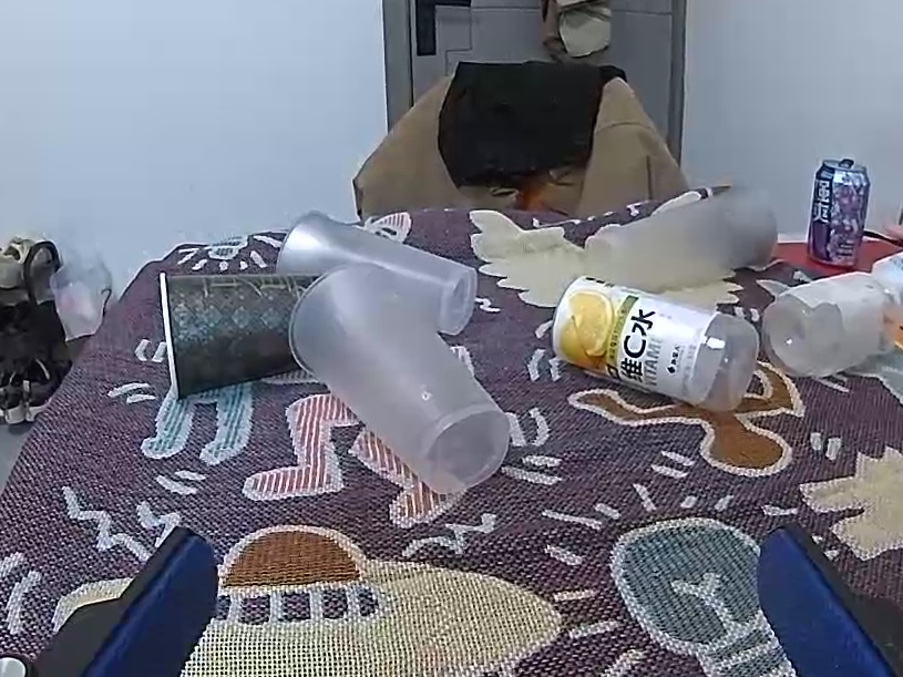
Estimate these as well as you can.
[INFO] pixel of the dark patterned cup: 225,330
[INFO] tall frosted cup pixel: 690,242
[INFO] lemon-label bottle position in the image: 652,341
